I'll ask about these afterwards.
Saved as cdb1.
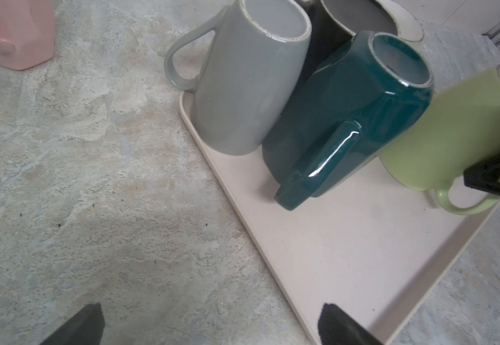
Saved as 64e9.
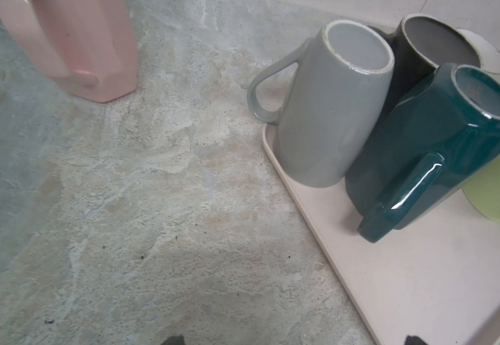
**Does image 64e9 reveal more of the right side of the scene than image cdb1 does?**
No

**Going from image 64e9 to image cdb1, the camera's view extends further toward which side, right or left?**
Right

